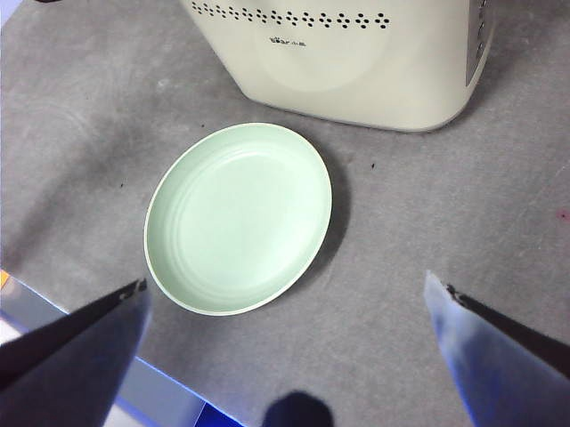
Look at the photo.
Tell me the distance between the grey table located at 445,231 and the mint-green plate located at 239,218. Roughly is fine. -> About 20 cm, straight-line.
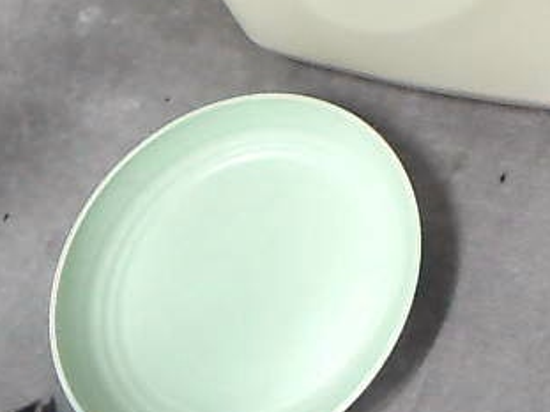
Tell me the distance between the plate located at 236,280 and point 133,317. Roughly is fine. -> About 6 cm, straight-line.
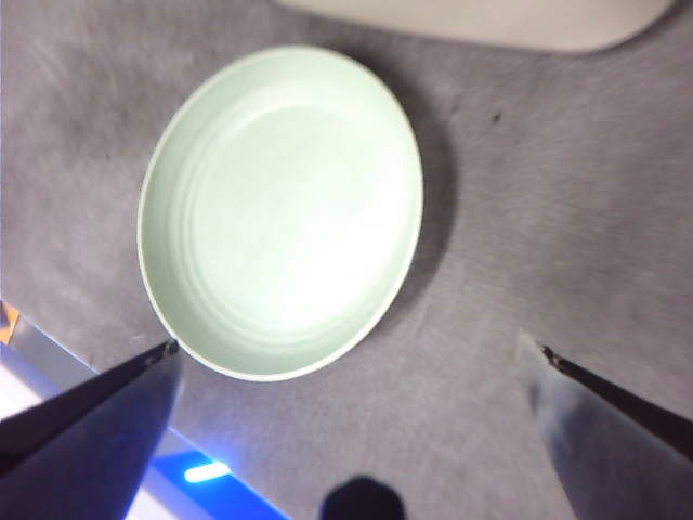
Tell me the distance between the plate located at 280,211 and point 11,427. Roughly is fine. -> About 23 cm, straight-line.
